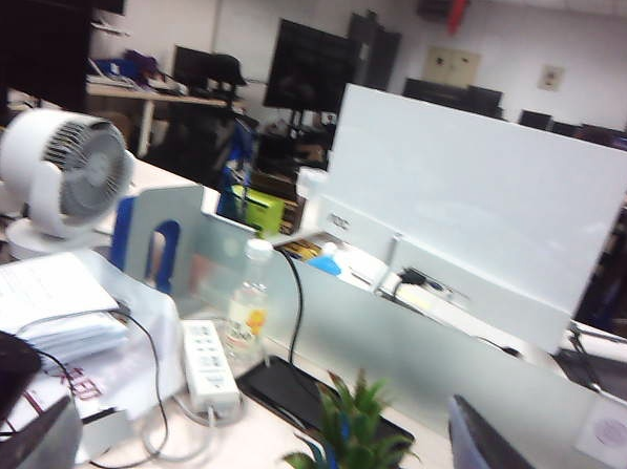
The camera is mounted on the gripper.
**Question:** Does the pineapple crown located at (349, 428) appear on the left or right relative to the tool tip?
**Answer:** right

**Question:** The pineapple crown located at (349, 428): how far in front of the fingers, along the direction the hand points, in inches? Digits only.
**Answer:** 5.1

